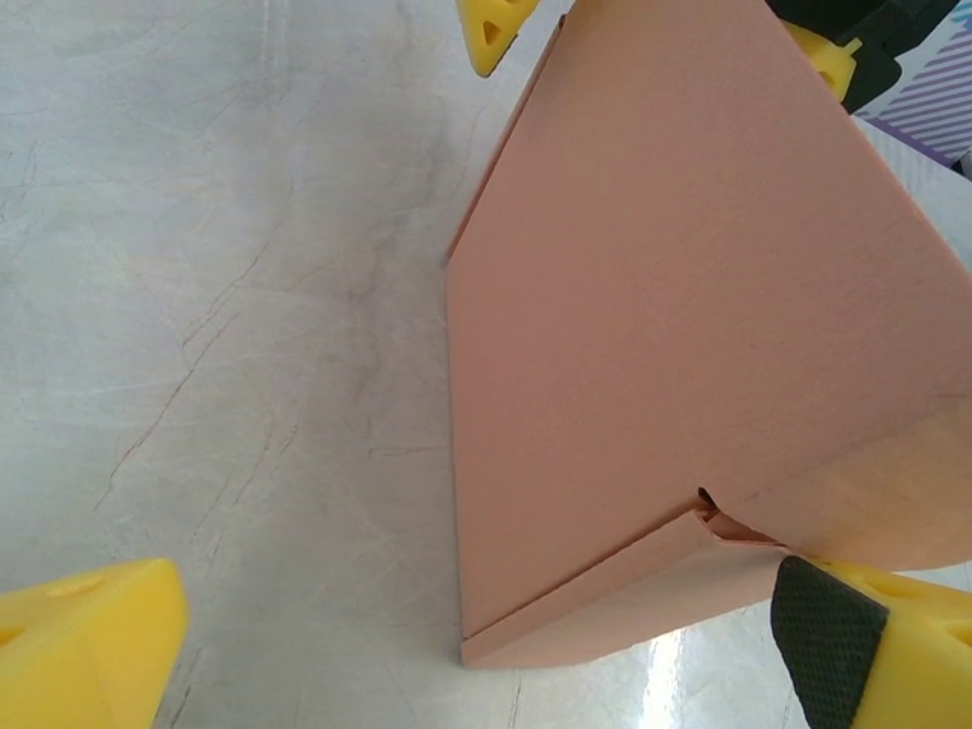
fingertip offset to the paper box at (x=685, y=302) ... 3.6 cm right; 3.6 cm up; 3.1 cm forward.
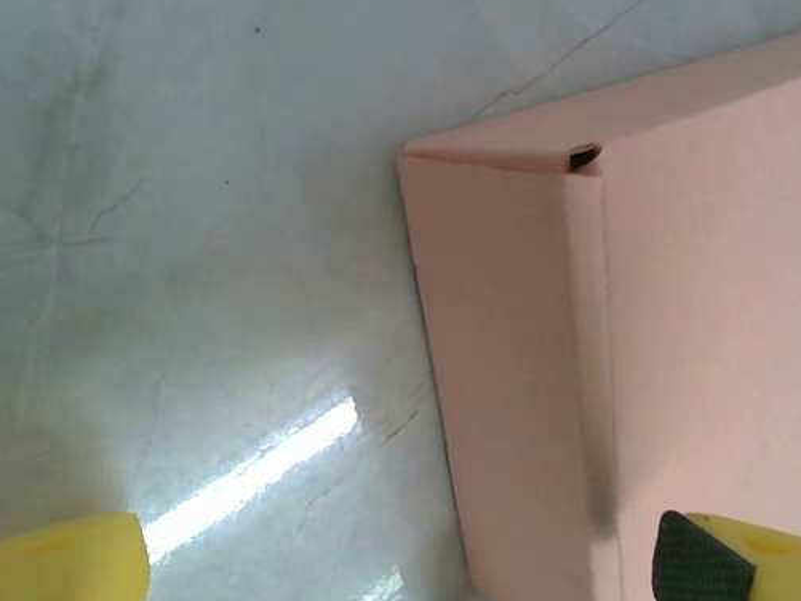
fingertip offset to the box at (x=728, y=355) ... 5.4 cm right; 2.0 cm up; 2.2 cm forward.
